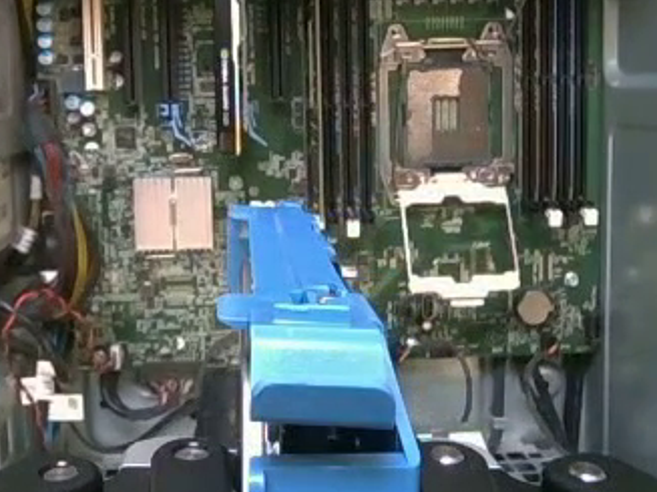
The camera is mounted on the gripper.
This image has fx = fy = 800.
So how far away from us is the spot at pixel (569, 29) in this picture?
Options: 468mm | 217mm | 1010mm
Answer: 468mm
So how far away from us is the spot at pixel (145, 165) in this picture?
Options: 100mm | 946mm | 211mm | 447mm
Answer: 447mm
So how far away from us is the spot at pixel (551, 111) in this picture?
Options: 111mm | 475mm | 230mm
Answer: 475mm
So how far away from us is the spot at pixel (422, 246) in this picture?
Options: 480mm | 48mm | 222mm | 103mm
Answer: 480mm
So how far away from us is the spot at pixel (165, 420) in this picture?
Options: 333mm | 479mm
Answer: 479mm
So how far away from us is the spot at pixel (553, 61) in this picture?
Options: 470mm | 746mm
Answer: 470mm
